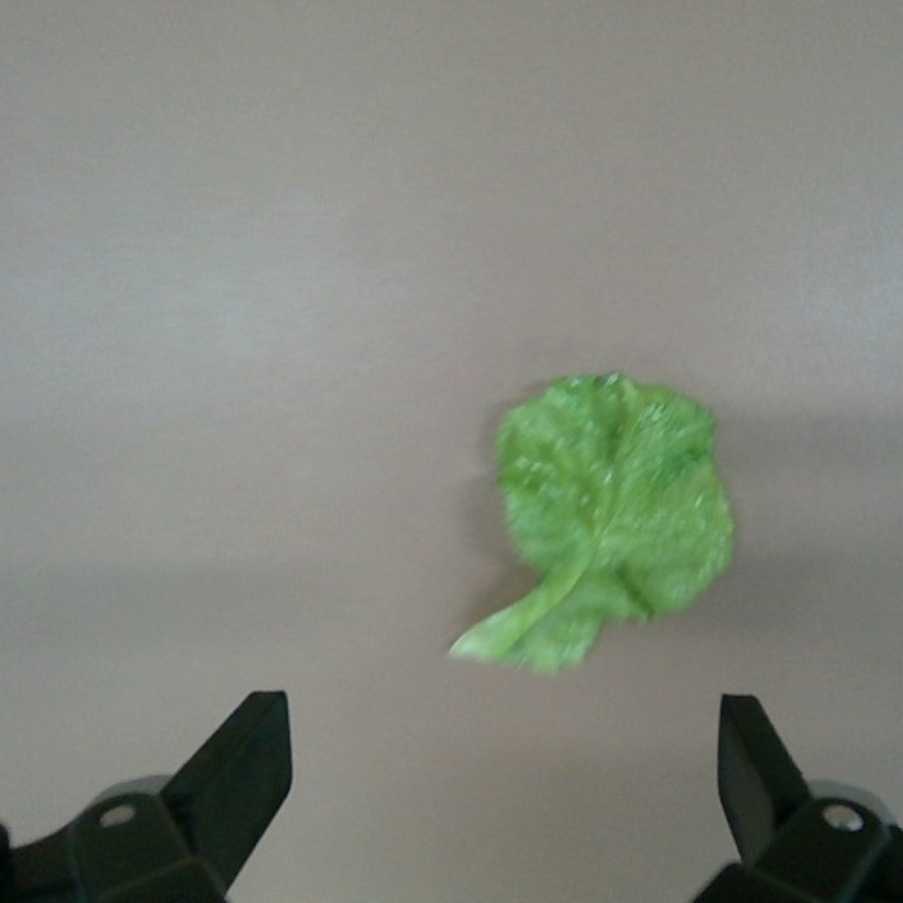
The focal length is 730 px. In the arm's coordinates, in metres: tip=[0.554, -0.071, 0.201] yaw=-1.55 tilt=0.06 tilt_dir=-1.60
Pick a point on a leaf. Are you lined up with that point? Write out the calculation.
Leaf: pixel (608, 518)
Where the gripper would land: (504, 546)
Gap right in the picture ≈ 0.051 m
Gap up in the picture ≈ 0.015 m
Picture right, in the arm's axes = (cos(yaw), sin(yaw)) = (cos(-1.55), sin(-1.55)) = (0.021, -1.000)
Picture up, in the arm's axes = (-sin(yaw), cos(yaw)) = (1.000, 0.021)
Move = gap right × picture right + gap up × picture up = 0.051 × (0.021, -1.000) + 0.015 × (1.000, 0.021) = (0.016, -0.051) m
New position = tip + move = (0.554, -0.071) + (0.016, -0.051) = (0.570, -0.122) m
Length of the move = √(0.016² + (-0.051)²) = 0.053 m
Lined up (within 0.02 m)? 0.053 ≥ 0.02, so no
